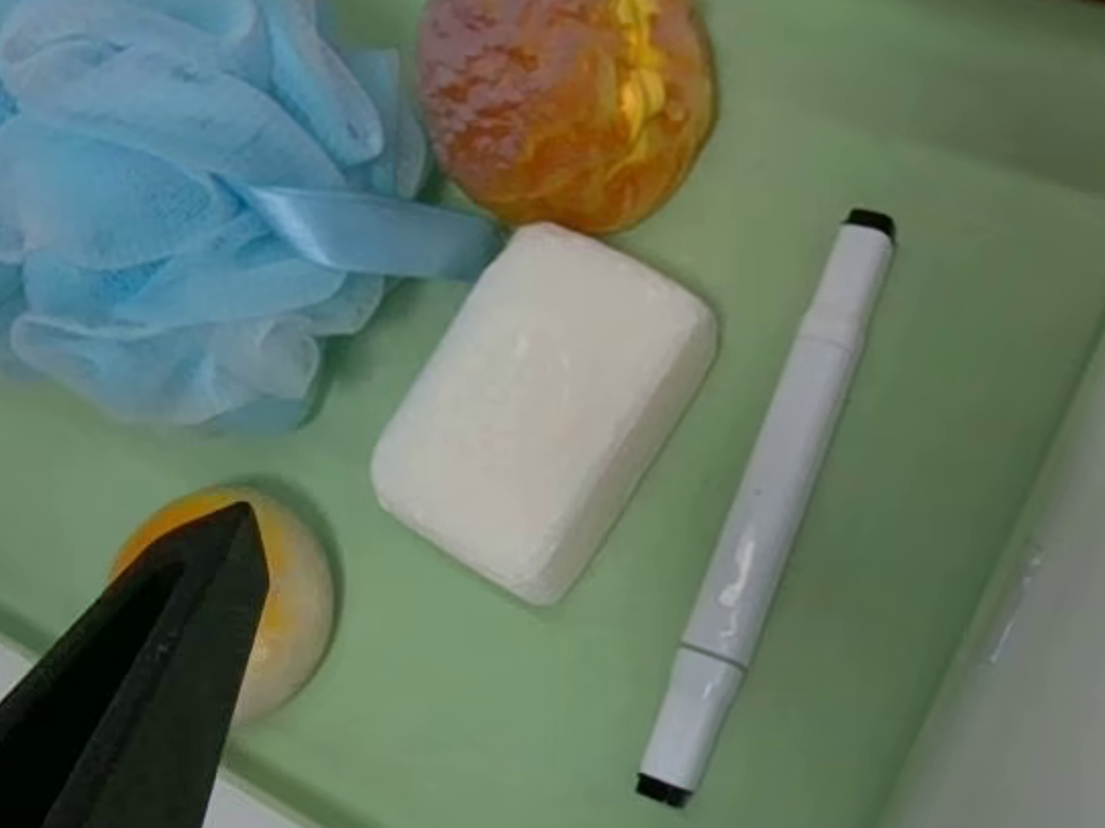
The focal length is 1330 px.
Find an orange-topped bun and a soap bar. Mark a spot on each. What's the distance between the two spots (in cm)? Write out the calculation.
Orange-topped bun: at (563, 35), depth ≈ 31.8 cm
Soap bar: at (553, 392), depth ≈ 32.7 cm
Difference across the image ≈ 8.5 cm
Depth difference = 32.7 - 31.8 = 0.9 cm
Total distance = sqrt(difference across the image^2 + depth difference^2) = sqrt(8.5^2 + 0.9^2) = 8.5 cm
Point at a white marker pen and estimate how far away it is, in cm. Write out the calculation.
Position in the image: (734, 600)
Edges: (661, 801), (877, 213)
Size in pixels = sqrt((877 - 661)^2 + (801 - 213)^2) = 626 px
Actual size ≈ 15.2 cm
Depth = focal length * actual size / size in pixels = 1330 * 15.2 / 626 = 32.3 cm
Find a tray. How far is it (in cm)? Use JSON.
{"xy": [971, 107], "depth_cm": 33.7}
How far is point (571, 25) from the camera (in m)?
0.318
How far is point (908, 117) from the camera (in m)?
0.342
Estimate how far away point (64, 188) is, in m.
0.303
